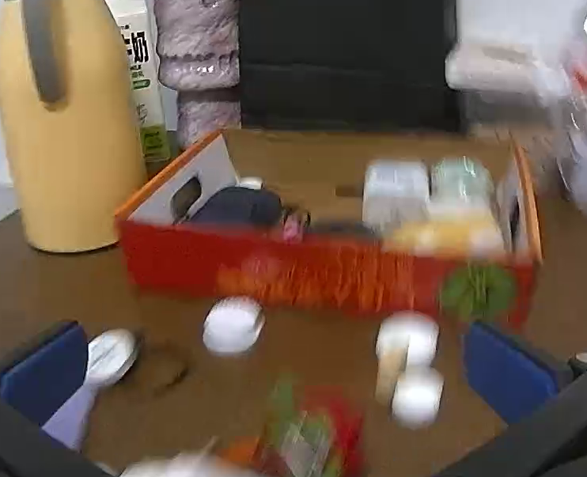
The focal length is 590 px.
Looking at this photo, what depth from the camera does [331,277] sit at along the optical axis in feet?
1.385

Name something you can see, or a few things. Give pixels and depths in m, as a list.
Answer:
- white cap (415, 395): 0.355 m
- mottled purple vase (198, 47): 0.683 m
- red-and-green wrapped packet (311, 427): 0.291 m
- open orange cardboard box (327, 269): 0.418 m
- small white bottle (407, 348): 0.379 m
- tall yellow thermos jug (66, 119): 0.491 m

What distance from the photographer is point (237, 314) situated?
430 millimetres

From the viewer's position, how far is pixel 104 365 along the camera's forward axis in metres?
0.387

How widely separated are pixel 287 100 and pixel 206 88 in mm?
107

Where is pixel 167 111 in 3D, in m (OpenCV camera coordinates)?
(-0.172, -0.172, 0.780)

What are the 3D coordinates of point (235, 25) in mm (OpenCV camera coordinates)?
(-70, -255, 678)

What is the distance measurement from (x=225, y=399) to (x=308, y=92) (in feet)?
1.325

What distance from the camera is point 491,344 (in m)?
0.119

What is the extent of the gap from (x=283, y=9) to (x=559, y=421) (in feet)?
2.066

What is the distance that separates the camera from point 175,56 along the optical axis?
2.276 ft

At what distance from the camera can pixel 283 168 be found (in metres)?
0.639

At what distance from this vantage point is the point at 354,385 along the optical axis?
1.257 feet

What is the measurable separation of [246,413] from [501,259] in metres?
0.194

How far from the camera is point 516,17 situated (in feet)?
2.082

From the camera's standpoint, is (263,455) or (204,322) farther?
(204,322)

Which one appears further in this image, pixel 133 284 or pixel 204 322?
pixel 133 284

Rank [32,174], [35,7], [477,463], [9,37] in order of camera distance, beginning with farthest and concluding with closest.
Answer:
[32,174] > [9,37] > [35,7] > [477,463]
